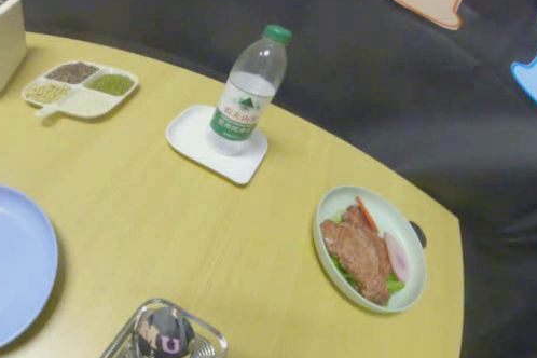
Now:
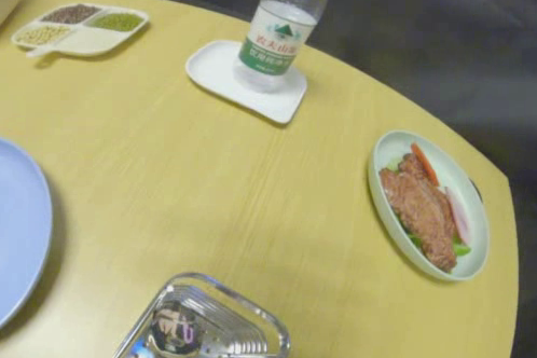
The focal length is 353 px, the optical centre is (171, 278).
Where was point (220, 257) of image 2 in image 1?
[186, 294]
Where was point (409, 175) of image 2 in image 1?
[349, 224]
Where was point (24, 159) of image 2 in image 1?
[35, 209]
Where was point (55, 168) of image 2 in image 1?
[58, 217]
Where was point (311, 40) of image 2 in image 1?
[275, 101]
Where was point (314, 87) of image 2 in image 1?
[273, 148]
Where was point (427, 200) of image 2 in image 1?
[364, 245]
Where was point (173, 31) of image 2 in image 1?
[158, 95]
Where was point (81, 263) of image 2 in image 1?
[77, 294]
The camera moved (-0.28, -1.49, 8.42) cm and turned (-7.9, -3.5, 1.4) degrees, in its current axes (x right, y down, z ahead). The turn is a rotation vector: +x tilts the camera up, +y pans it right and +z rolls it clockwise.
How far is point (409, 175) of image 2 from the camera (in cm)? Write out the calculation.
Match in image 1: (349, 224)
Lens distortion: too large to triangulate
Depth by eye ≈ 31.1 cm
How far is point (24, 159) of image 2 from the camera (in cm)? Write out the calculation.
Match in image 1: (35, 209)
Lens distortion: too large to triangulate
Depth by eye ≈ 27.0 cm
